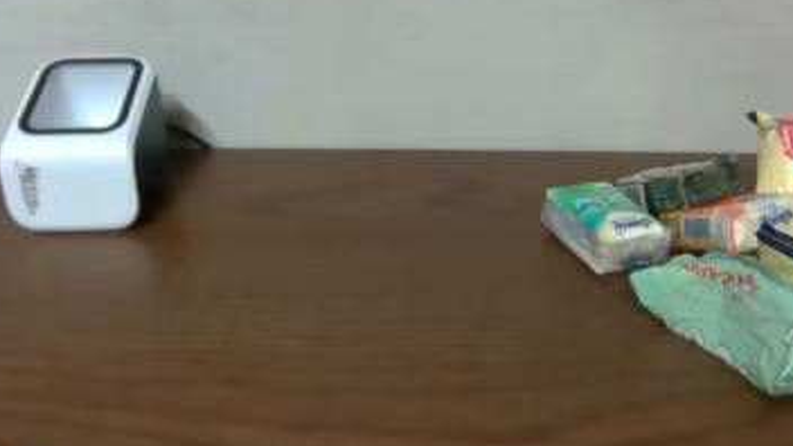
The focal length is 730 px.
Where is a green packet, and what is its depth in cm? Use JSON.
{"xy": [755, 320], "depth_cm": 35.5}
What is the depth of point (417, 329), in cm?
40.6
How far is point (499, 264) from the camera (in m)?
0.464
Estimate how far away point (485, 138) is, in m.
0.612
